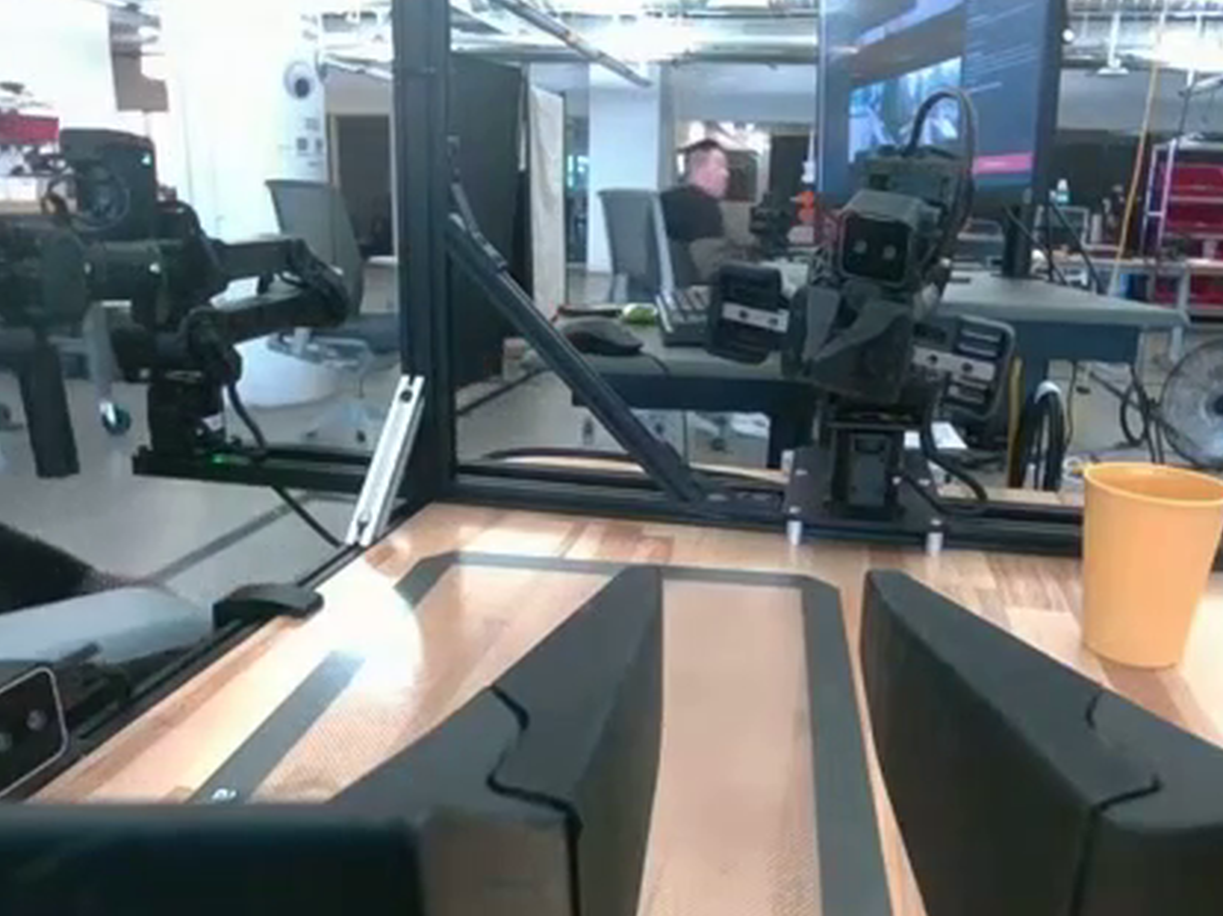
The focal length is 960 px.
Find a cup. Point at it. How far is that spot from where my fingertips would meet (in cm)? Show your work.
Where the fingertips would meet: pixel (766, 606), depth ≈ 10.9 cm
Cup: pixel (1153, 561), depth ≈ 53.2 cm
Ahead = object depth - fingertip depth = 53.2 - 10.9 = 42.3 cm
Right of the fingertips ≈ 25.8 cm
Down from the fingertips ≈ 4.7 cm
Distance = sqrt(ahead^2 + right^2 + down^2) = sqrt(42.3^2 + 25.8^2 + 4.7^2) = 49.8 cm
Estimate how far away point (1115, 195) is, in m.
4.657
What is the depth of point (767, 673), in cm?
52.8
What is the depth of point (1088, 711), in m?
0.070
